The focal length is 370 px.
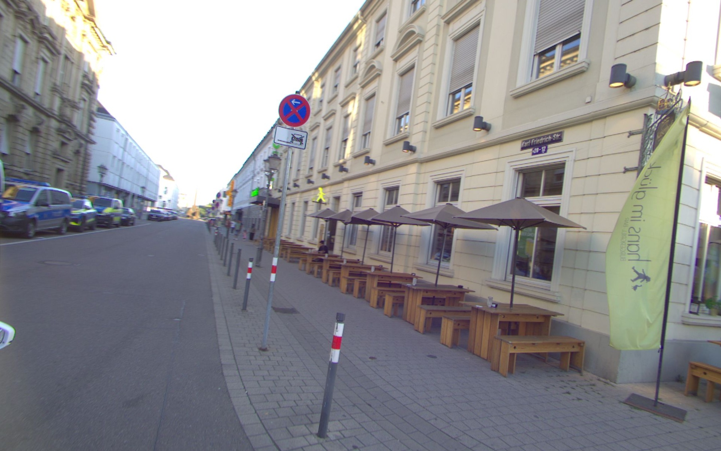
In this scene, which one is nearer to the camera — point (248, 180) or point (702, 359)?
point (702, 359)

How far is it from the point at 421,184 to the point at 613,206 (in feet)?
18.6

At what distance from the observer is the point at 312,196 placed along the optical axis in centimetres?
2186

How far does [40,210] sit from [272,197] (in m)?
21.5

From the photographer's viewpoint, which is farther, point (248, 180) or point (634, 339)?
point (248, 180)

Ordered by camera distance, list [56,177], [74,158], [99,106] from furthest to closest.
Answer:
[99,106] > [74,158] > [56,177]

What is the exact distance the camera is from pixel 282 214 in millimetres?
29077

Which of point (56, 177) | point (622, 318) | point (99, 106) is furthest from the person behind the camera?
point (99, 106)

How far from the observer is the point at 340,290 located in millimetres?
11189

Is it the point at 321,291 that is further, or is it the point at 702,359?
the point at 321,291

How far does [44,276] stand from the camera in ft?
22.9

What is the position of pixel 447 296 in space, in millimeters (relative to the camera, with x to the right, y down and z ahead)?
(1772, 1221, 7698)

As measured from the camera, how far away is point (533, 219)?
5.08 metres

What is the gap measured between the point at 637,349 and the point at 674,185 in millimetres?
1901

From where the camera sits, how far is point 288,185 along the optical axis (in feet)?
92.8

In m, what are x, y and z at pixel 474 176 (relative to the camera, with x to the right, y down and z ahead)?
(2.64, -1.34, 8.76)

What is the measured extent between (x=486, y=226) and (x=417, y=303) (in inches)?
78.9

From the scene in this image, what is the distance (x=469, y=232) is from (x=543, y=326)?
3040mm

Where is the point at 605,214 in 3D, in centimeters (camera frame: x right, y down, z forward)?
(380, -31, 579)

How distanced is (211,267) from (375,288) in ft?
21.7

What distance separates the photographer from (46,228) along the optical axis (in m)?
14.1

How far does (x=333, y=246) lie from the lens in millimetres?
18478

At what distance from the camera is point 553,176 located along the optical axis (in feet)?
24.1
